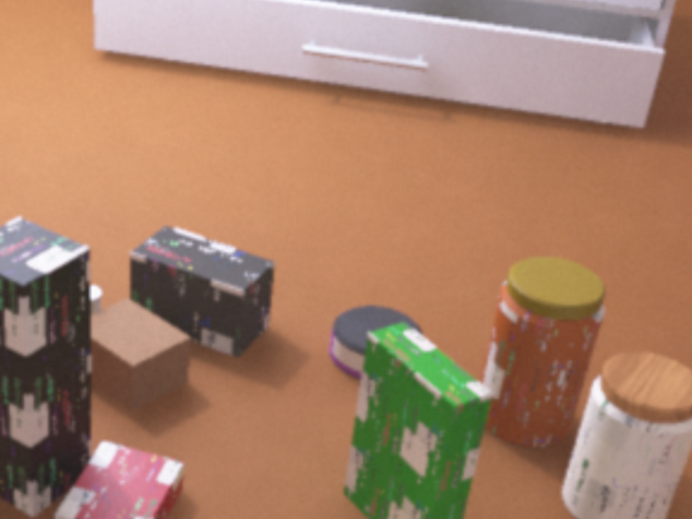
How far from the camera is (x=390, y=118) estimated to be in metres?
1.610

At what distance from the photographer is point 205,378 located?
3.476ft

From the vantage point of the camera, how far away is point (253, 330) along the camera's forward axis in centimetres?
110.7

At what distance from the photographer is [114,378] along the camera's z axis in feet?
3.302

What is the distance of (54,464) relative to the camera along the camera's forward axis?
2.885 feet

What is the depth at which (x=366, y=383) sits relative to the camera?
0.884 m

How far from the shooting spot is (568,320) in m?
0.963
